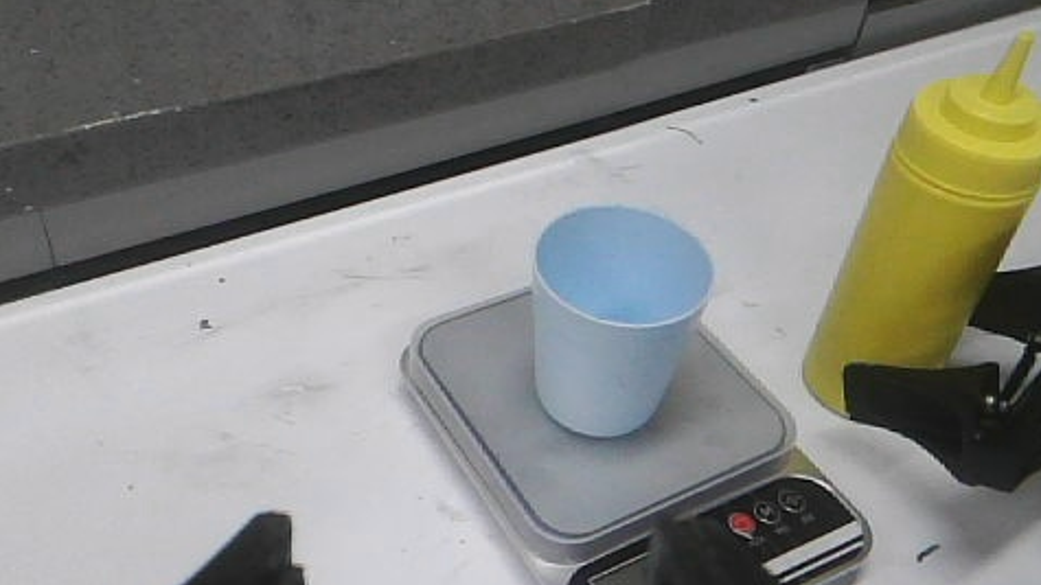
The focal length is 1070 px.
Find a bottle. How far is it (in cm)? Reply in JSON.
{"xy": [930, 242], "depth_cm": 46.3}
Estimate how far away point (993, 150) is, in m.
0.432
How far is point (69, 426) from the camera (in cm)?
51.3
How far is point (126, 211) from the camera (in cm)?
57.7
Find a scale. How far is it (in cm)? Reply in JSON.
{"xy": [645, 505], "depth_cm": 45.6}
